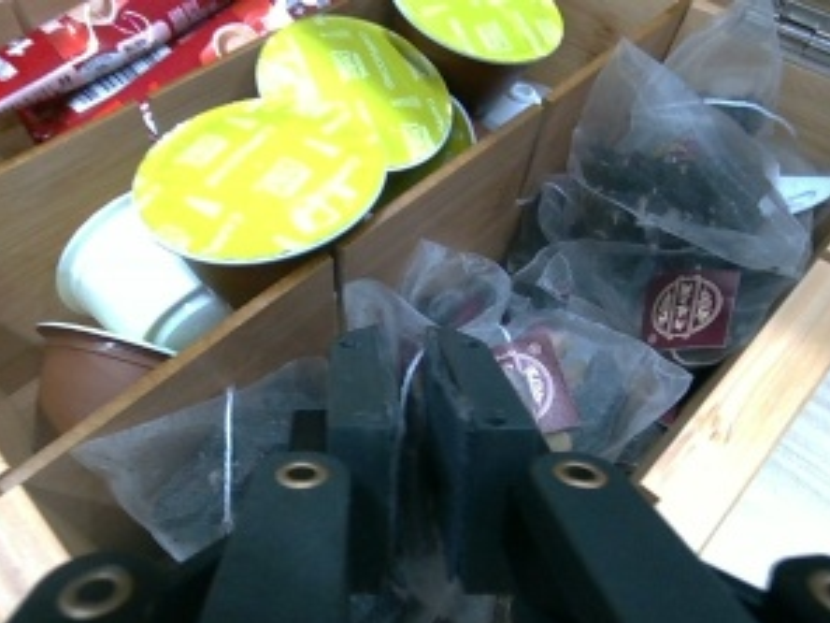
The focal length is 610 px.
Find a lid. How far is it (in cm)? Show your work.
Position in the image: (335, 60)
Opposite edges: (277, 34), (446, 132)
Apparent size = √((446 - 277)² + (132 - 34)²) = 195 px
True size ≈ 5.2 cm
Distance = focal length × true size / apparent size = 610 × 5.2 / 195 = 16.3 cm
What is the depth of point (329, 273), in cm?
12.2
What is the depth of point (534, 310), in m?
0.16
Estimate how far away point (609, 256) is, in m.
0.15
